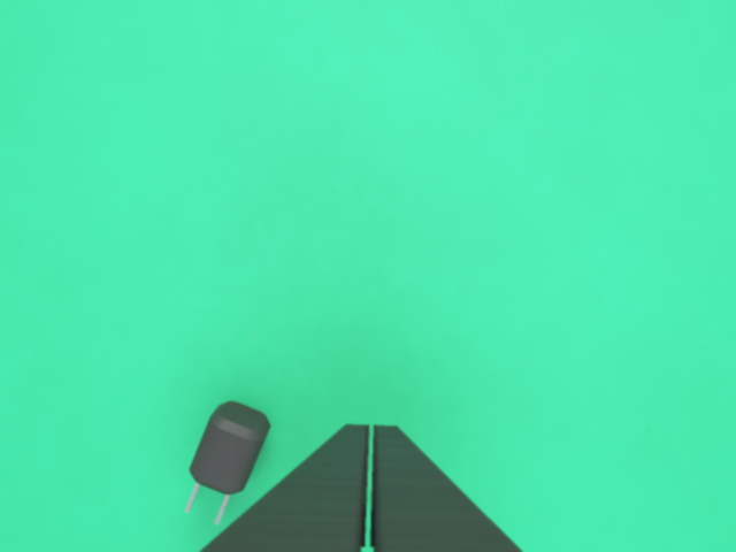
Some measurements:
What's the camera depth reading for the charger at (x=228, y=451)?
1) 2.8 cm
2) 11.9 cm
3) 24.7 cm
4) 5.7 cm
3)

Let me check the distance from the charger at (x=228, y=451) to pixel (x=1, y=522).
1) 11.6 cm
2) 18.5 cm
1)

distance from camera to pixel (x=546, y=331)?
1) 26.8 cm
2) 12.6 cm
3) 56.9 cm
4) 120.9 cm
1)

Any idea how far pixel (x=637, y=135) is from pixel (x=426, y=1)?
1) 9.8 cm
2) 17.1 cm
1)

